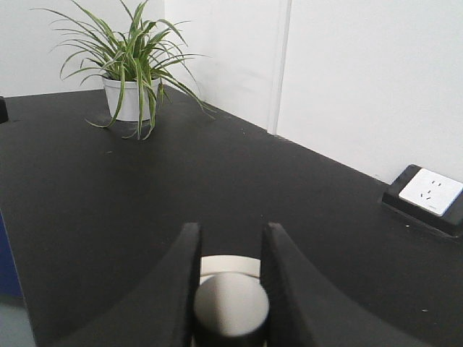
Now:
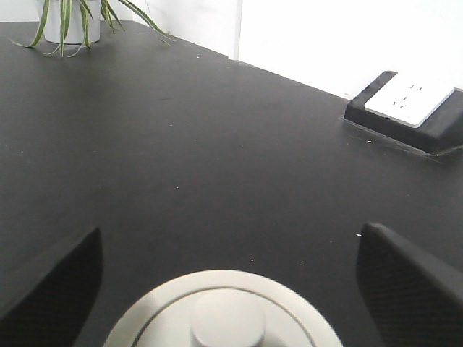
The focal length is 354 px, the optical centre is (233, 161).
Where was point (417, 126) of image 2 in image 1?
[440, 215]
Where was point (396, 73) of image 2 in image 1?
[420, 168]
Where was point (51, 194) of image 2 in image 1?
hidden
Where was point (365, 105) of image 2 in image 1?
[399, 194]
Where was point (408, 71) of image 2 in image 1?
[429, 167]
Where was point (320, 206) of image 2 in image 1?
[392, 287]
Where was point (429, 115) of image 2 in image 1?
[448, 206]
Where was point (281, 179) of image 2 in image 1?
[359, 265]
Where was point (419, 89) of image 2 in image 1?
[439, 185]
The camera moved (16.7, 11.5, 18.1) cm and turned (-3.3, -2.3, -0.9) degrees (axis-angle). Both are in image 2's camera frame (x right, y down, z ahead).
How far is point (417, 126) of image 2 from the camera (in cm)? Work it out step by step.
In image 1: (440, 215)
Lens distortion: small
Without the rotation = (440, 215) rotated by (3.3, 2.3, 0.9) degrees = (457, 199)
Parallax in y = 199 - 126 = 73 px
Pixels from centre = 199 - 161 = 38 px
Depth = (focal length * move down - pixels from centre * move ahead) / parallax = (354 * 11.5 - 38 * 18.1) / 73 = (4071 - 687.8) / 73 = 3383.2 / 73 = 46.3 cm
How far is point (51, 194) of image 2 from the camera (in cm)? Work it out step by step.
In image 1: hidden, so can't triangulate
Depth by eye ~ 33.5 cm
